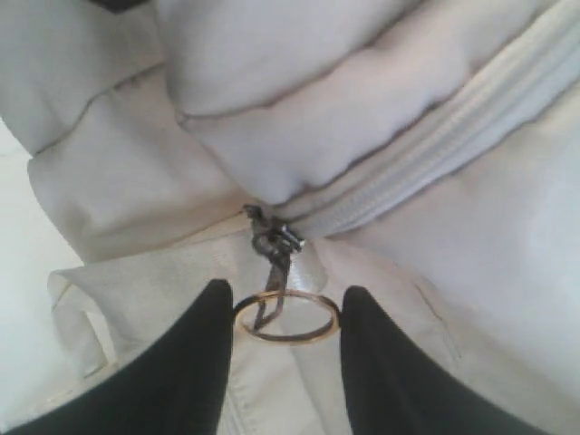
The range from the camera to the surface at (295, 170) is 108 millimetres.
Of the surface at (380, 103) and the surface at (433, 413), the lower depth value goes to the surface at (433, 413).
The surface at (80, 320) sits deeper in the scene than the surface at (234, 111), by 142 millimetres.
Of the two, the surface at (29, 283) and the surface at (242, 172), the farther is the surface at (29, 283).
